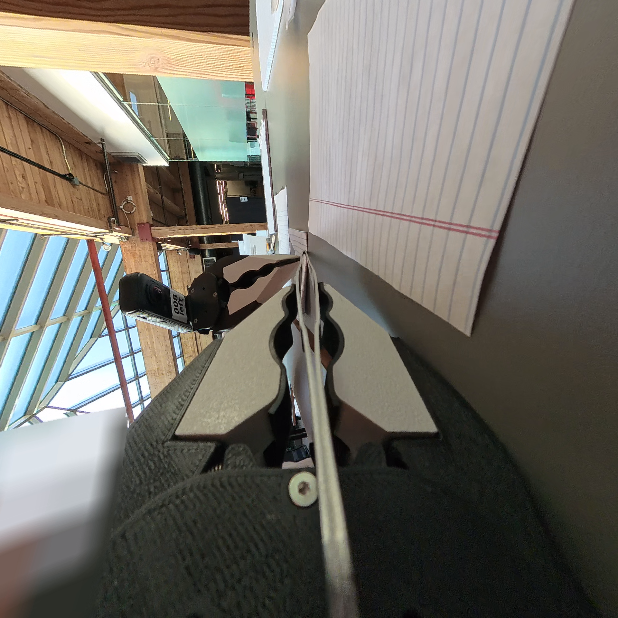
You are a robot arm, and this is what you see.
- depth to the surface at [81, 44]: 69 cm
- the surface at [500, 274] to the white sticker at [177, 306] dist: 32 cm
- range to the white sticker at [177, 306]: 31 cm
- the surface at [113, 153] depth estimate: 430 cm
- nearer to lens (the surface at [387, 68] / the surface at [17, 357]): the surface at [387, 68]
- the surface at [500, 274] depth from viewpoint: 6 cm
